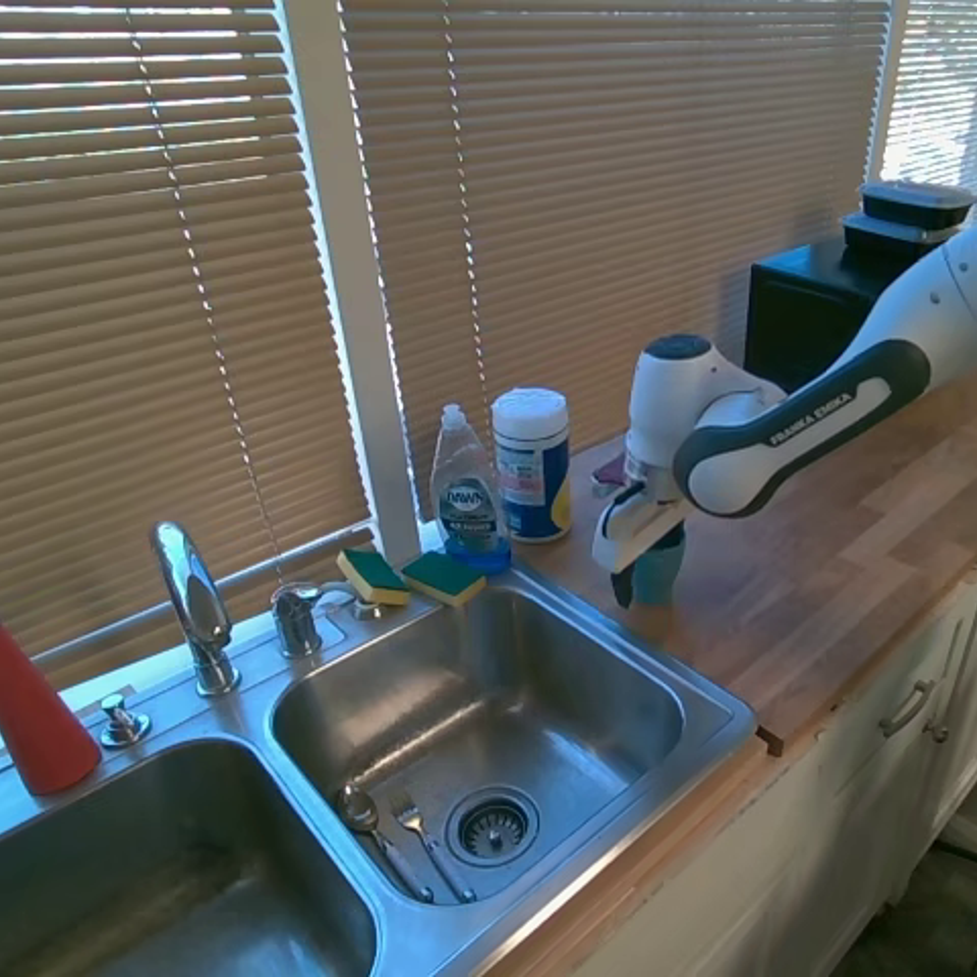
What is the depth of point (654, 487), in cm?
91.8
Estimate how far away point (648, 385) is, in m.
0.856
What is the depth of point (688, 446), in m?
0.794
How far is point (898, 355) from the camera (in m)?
0.695
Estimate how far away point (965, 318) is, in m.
0.687
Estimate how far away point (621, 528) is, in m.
0.903
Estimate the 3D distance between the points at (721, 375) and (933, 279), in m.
0.225
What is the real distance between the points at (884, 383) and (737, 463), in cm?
14.7
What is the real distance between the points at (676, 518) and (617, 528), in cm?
12.8
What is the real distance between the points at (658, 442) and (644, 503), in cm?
7.8
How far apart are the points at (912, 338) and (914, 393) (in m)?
0.047
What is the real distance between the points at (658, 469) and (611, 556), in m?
0.112
